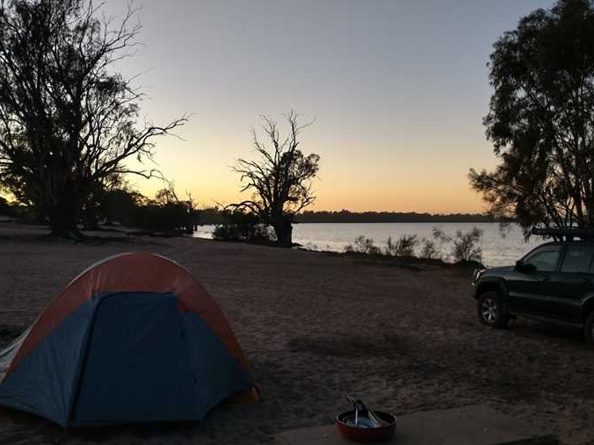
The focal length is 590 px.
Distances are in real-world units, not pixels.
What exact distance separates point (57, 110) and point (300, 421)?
2845 cm

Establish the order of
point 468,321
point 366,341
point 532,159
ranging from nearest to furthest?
point 366,341 → point 468,321 → point 532,159

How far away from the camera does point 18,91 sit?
98.1 feet

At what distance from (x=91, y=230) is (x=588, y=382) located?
47.9 m

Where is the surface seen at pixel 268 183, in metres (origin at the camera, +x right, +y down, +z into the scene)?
(-2.34, -3.20, 48.44)

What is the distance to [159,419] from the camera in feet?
19.3

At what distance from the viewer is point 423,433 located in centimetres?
402

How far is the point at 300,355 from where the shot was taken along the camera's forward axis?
29.7 feet

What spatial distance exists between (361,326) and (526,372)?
3915 millimetres

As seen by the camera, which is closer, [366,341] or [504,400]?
[504,400]

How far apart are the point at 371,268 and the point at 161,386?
21.1 m

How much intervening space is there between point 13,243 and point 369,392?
2571 centimetres

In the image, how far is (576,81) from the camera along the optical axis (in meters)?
26.2

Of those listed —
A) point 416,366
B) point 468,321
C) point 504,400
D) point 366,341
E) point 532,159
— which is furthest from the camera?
point 532,159

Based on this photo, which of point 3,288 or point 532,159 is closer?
point 3,288

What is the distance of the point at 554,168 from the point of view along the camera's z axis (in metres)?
27.3

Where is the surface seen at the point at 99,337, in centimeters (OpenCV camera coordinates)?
(-197, 115, 601)

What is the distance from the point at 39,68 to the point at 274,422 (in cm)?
2883

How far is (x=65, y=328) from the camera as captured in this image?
626cm

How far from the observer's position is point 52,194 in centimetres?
3147

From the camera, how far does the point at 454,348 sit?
996 centimetres

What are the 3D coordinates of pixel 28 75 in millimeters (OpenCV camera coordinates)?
(-13562, -7477, 29953)

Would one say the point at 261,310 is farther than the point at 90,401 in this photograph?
Yes
